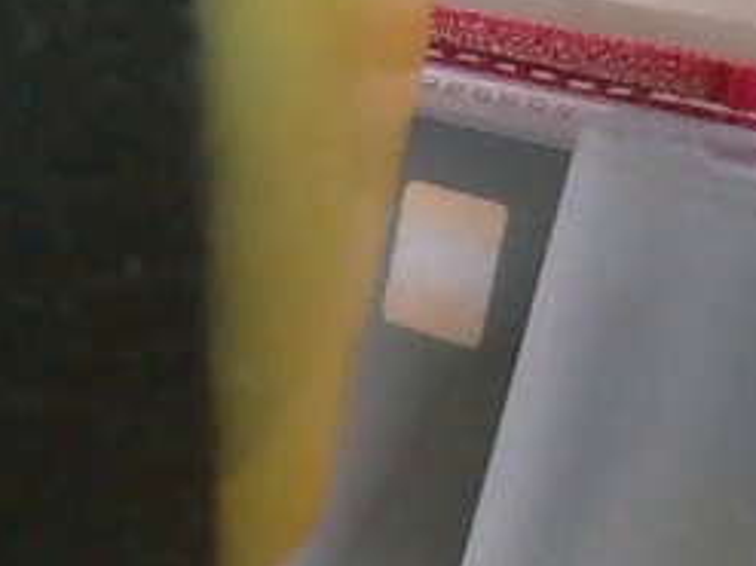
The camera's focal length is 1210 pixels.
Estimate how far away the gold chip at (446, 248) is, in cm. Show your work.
Physical span ≈ 1.1 cm
Opposite edges: (430, 334), (458, 190)
Apparent span = √((458 − 430)² + (334 − 190)²) = 147 px
Distance = focal length × physical span ÷ apparent span = 1210 × 1.1 ÷ 147 = 9.1 cm
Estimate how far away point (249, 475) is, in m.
0.042
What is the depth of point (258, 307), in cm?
3.9
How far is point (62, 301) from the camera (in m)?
0.033
